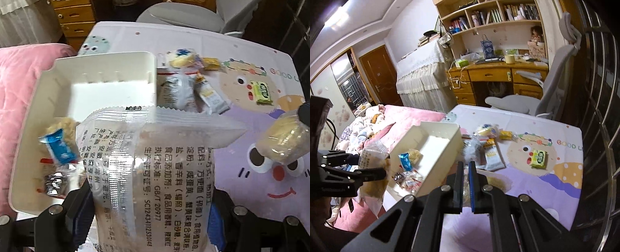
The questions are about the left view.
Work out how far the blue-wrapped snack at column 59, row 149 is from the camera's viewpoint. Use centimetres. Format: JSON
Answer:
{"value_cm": 31.4}
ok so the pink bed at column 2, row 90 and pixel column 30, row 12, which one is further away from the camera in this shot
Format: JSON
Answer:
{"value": "pixel column 30, row 12"}
